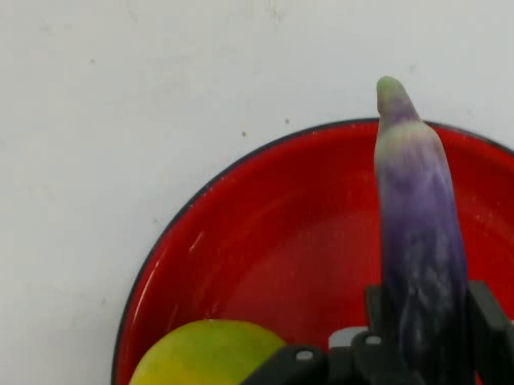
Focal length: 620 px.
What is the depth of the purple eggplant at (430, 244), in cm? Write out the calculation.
True span: about 2.4 cm
Opposite edges: (382, 248), (462, 242)
Apparent span = sqrt((462 - 382)^2 + (248 - 242)^2) = 80 px
Distance from the camera = focal length * true span / apparent span = 620 * 2.4 / 80 = 18.6 cm
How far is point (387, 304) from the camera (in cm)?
18.3
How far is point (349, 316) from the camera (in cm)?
31.8
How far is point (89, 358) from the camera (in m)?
0.34
